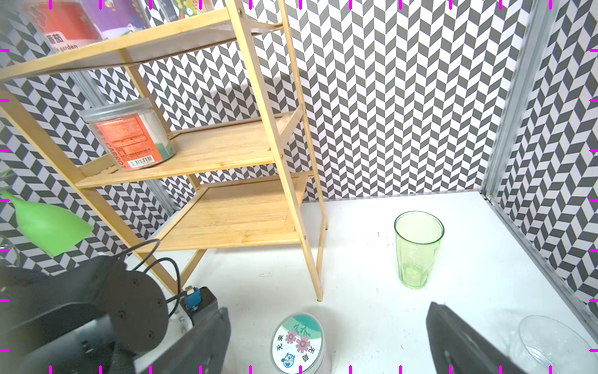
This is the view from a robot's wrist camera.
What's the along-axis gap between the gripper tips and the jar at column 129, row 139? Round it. approximately 24 cm
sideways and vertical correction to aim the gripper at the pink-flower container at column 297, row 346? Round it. 3 cm to the left / 22 cm down
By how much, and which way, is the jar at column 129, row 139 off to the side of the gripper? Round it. 28 cm to the left
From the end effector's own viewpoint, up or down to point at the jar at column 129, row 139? up
